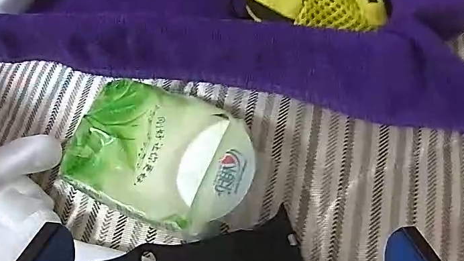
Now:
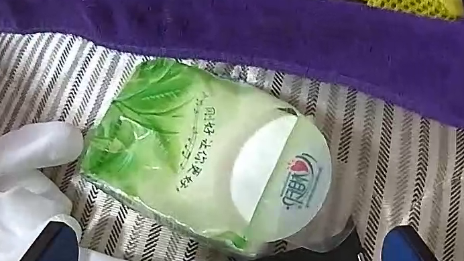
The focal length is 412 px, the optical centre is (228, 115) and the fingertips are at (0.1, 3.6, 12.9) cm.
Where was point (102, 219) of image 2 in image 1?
[79, 215]
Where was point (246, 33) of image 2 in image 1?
[194, 55]
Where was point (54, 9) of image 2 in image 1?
[38, 41]
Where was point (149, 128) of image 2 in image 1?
[113, 136]
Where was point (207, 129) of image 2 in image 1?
[158, 134]
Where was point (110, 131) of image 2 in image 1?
[82, 140]
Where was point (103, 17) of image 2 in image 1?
[78, 47]
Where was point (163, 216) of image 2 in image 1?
[123, 206]
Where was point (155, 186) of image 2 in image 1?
[117, 182]
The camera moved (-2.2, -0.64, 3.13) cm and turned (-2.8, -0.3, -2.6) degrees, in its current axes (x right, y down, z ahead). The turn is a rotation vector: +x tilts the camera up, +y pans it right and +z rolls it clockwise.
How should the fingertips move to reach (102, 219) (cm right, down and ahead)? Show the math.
Match in image 1: (79, 215)
Lens distortion: significant, but it mostly cancels in the depth
With the camera's turn undone = (79, 215) rotated by (2.8, 0.3, 2.6) degrees = (79, 187)
Shift in y = 187 - 219 = -32 px
Pixels from centre = 187 - 115 = 72 px
Depth = (focal length * move down - pixels from centre * move ahead) / shift = (412 * (-0.64) - 72 * 3.13) / (-32) = (-263.68 - 225.36) / (-32) = -489.04 / (-32) = 15.3 cm
Right of the camera ~ -5.0 cm
Down from the camera ~ 4.1 cm
From the fingertips = (right, down, depth) - fingertips = (-5.0, 4.1, 15.3) - (0.1, 3.6, 12.9) = (-5.1, 0.5, 2.4) cm
Between the fingers? no
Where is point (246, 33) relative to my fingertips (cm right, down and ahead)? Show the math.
Match in image 1: (194, 55)
Lens distortion: small
With the camera's turn undone = (194, 55) rotated by (2.8, 0.3, 2.6) degrees = (199, 33)
Shift in x = 199 - 246 = -47 px
Pixels from centre = 199 - 228 = -29 px
Depth = (focal length * move right - pixels from centre * move ahead) / shift = (412 * (-2.2) - (-29) * 3.13) / (-47) = (-906.4 - (-90.77)) / (-47) = -815.63 / (-47) = 17.4 cm
Right of the camera = (x - centre x) * depth / focal length = (246 - 228) * 17.4 / 412 = 0.8 cm
Down from the camera = (y - centre y) * depth / focal length = (33 - 115) * 17.4 / 412 = -3.5 cm
From the fingertips = (right, down, depth) - fingertips = (0.8, -3.5, 17.4) - (0.1, 3.6, 12.9) = (0.7, -7.1, 4.5) cm
Between the fingers? no
